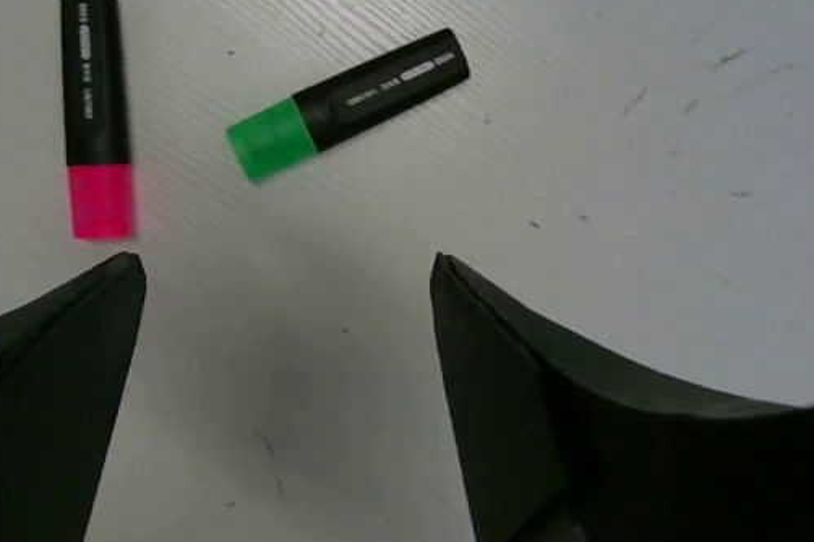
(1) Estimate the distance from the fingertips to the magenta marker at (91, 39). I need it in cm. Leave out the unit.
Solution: 16.7
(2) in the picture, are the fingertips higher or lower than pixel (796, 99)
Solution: lower
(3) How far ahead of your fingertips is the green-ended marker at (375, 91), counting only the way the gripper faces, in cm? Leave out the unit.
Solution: 12.1
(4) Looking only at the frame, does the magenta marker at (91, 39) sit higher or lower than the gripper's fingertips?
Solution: higher
